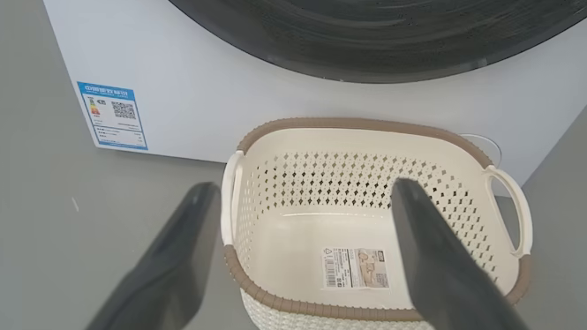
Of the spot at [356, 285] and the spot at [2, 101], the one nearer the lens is the spot at [356, 285].
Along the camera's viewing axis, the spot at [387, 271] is 21.3 inches out.
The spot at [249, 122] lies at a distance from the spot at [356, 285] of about 9.4 inches.
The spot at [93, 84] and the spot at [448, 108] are 16.5 inches apart.
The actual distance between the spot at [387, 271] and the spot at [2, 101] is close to 24.9 inches.
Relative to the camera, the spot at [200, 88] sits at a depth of 19.8 inches.
